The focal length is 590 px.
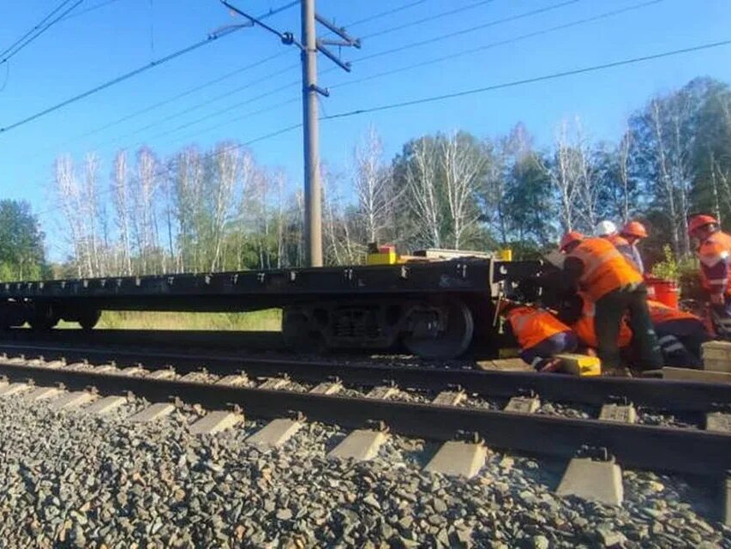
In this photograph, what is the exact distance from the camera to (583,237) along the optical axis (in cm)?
691

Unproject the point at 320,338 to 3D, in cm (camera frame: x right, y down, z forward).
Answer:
(-64, 91, 844)

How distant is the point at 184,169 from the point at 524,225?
3008cm

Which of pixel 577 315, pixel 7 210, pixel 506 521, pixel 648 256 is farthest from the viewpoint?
pixel 7 210

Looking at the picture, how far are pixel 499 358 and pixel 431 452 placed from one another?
3444mm

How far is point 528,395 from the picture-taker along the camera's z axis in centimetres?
513

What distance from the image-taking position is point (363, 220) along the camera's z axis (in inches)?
1874

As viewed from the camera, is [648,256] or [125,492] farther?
[648,256]

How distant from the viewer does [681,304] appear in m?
9.68

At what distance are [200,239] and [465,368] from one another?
49088mm

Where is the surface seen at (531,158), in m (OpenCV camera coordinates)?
(14.11, -9.85, 50.12)

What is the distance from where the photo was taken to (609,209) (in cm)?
4529

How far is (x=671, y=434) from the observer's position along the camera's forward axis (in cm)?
355

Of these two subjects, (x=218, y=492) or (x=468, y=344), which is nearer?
(x=218, y=492)

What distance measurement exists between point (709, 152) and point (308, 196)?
3661cm

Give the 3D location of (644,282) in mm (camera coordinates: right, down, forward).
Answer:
(2904, 85, 6163)

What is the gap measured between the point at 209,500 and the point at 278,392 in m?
1.86

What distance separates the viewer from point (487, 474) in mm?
3590

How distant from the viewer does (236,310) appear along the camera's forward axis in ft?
31.3

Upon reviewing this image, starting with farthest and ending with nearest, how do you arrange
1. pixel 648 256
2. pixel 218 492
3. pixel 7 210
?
pixel 7 210 → pixel 648 256 → pixel 218 492

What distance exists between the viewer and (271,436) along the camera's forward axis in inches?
176

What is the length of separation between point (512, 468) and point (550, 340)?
2.66 metres

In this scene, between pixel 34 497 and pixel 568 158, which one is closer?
pixel 34 497
